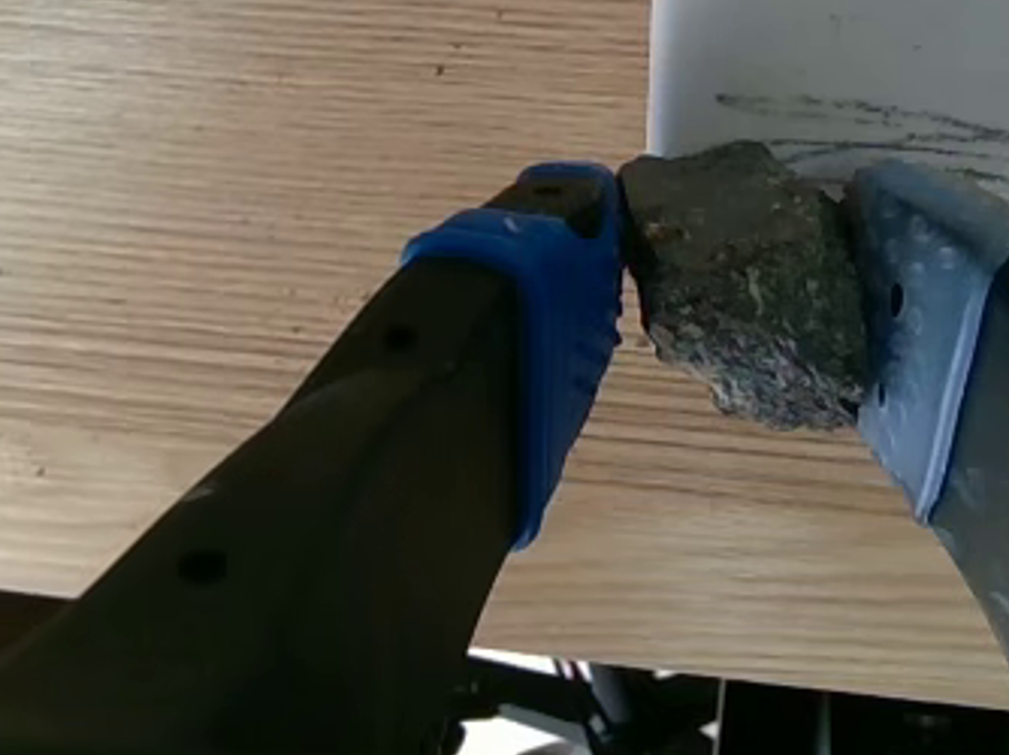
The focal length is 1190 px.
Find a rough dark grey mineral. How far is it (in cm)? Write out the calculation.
Location: (738, 249)
Opposite edges: (722, 145), (768, 425)
Size in pixels = sqrt((768 - 722)^2 + (425 - 145)^2) = 284 px
Physical size ≈ 3.1 cm
Distance = focal length * physical size / size in pixels = 1190 * 3.1 / 284 = 13.0 cm
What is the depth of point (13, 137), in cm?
13.6
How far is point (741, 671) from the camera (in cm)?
17.0
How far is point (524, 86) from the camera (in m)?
0.13
